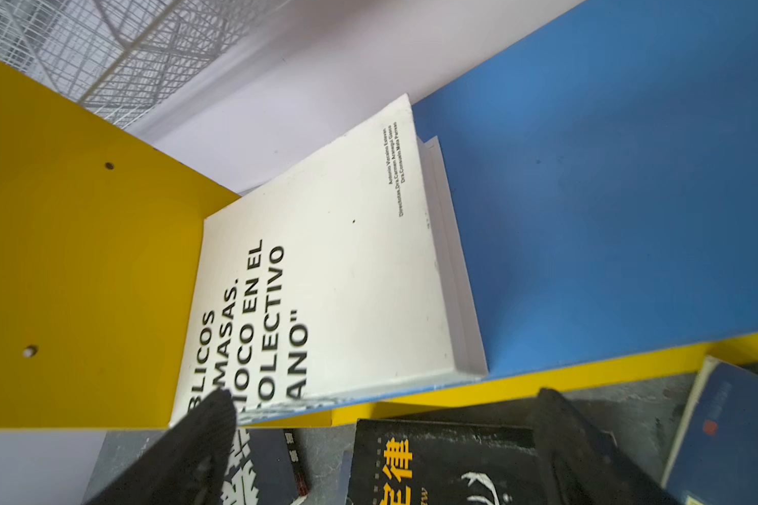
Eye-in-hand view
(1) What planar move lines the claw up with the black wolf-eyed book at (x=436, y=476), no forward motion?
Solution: Right: 4.6 cm, down: 21.2 cm.
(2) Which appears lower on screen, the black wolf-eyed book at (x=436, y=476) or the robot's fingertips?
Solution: The black wolf-eyed book at (x=436, y=476).
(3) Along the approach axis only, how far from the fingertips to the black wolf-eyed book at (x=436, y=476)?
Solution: About 9.5 cm.
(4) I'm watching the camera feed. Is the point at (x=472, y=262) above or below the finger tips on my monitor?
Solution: Above.
